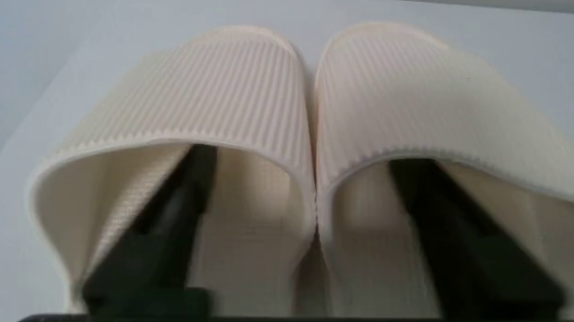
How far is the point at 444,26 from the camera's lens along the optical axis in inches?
7.94

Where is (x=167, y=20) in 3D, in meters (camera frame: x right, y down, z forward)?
(-0.081, -0.096, 0.205)

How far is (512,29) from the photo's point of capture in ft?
0.66

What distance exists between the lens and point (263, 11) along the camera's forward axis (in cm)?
20.9

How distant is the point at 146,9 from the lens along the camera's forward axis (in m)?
0.21

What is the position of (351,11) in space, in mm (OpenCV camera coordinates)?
(45, -103, 210)

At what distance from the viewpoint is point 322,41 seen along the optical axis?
0.636 ft

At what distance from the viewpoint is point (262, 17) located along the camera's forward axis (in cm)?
20.6

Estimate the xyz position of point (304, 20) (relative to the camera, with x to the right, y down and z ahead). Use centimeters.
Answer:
(1.1, -9.5, 20.4)

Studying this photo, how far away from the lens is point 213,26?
0.665ft

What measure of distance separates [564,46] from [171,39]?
9.82 inches

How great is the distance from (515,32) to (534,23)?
0.64 inches

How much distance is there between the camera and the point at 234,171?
0.472 feet

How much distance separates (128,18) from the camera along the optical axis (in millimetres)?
208
